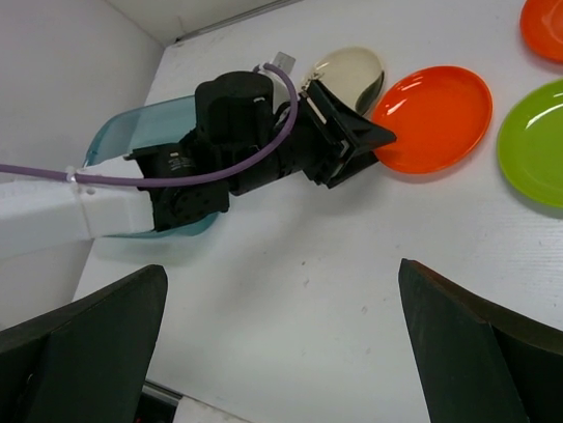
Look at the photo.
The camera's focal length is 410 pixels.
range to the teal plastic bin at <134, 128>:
83 cm
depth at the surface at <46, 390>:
8 cm
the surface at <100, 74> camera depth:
92 cm
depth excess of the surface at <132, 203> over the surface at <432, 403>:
25 cm
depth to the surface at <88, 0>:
91 cm
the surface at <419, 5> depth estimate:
59 cm
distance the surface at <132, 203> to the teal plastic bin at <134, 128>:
52 cm
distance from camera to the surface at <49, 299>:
83 cm
